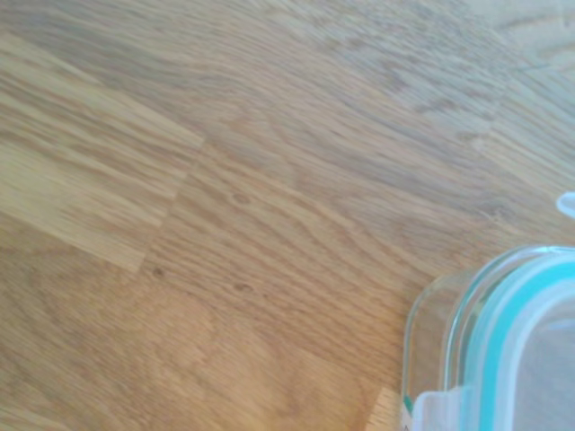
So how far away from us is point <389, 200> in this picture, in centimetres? 20.7 cm
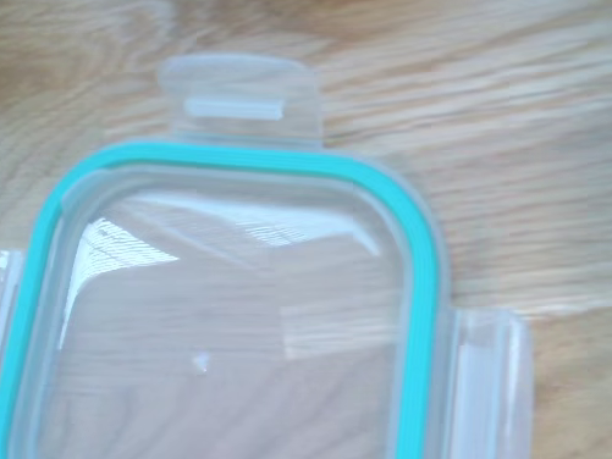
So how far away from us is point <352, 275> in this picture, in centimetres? 20.5 cm
